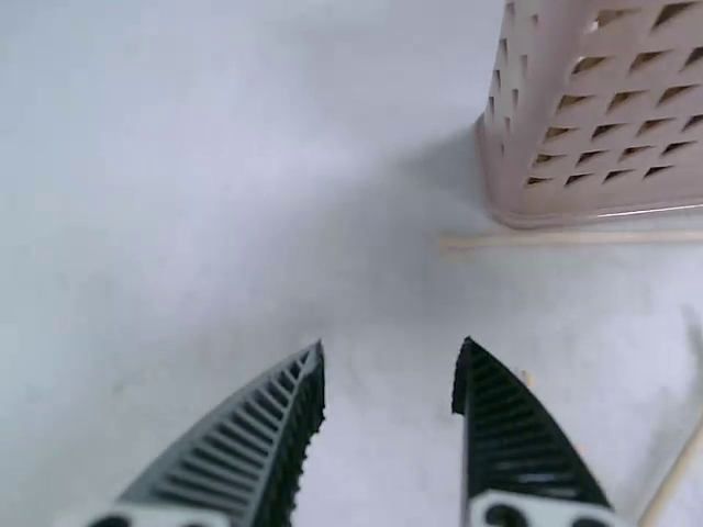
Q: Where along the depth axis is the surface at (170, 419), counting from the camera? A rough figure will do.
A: 21 cm.
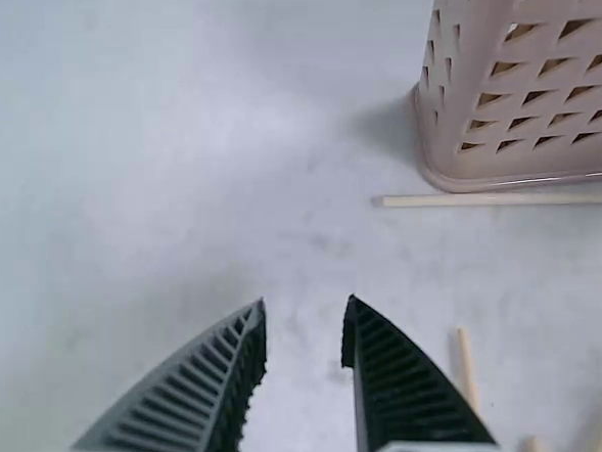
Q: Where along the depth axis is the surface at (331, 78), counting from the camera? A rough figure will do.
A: 25 cm.
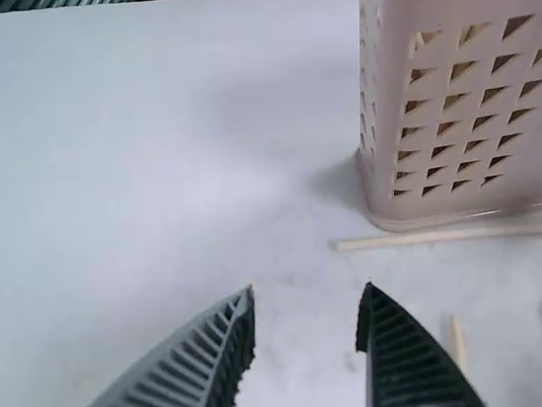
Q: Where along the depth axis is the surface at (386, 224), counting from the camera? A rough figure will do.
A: 25 cm.
